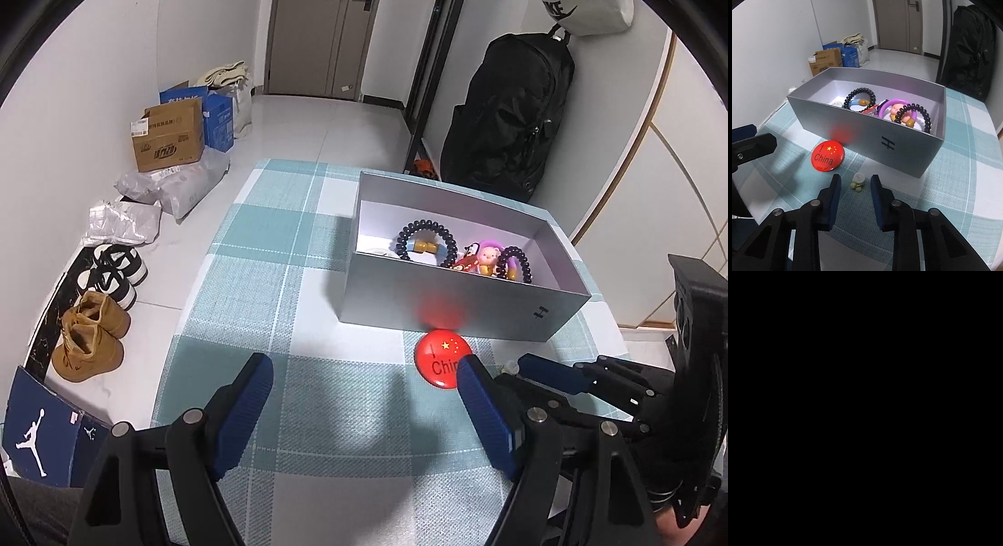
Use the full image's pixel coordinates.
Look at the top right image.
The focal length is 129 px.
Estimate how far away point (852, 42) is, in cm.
106.1
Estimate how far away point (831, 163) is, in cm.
14.1
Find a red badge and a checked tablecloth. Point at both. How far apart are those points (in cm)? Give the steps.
Red badge: at (827, 156), depth ≈ 14.7 cm
Checked tablecloth: at (957, 187), depth ≈ 10.4 cm
Offset across the image ≈ 15.0 cm
Depth offset = 14.7 - 10.4 = 4.3 cm
Distance = √(offset across the image² + depth offset²) = √(15.0² + 4.3²) = 15.6 cm
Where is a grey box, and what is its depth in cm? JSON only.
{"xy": [895, 146], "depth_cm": 10.5}
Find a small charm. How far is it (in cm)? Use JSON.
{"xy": [858, 183], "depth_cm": 12.0}
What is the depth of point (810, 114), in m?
0.144
